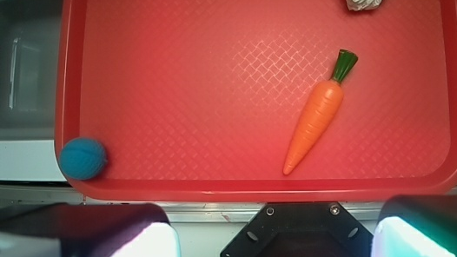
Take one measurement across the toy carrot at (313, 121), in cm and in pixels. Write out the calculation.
Physical size ≈ 13.4 cm
Edge pixels: (287, 174), (349, 51)
Size in pixels = √((349 − 287)² + (174 − 51)²) = 138 px
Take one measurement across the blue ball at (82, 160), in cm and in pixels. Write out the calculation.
Physical size ≈ 4.0 cm
Edge pixels: (82, 138), (82, 180)
Size in pixels = 180 − 138 = 42 px
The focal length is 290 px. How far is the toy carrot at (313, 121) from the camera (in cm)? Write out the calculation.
Depth = focal length × physical size / size in pixels = 290 × 13.4 / 138 = 28.2 cm
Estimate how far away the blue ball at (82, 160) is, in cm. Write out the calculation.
Depth = focal length × physical size / size in pixels = 290 × 4.0 / 42 = 27.6 cm
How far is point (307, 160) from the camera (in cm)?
28.4
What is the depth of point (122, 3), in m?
0.30
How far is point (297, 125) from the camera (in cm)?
28.4
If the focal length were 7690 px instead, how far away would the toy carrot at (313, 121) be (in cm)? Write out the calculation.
Depth = focal length × physical size / size in pixels = 7690 × 13.4 / 138 = 746.7 cm
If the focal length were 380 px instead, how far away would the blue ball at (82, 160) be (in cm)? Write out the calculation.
Depth = focal length × physical size / size in pixels = 380 × 4.0 / 42 = 36.2 cm
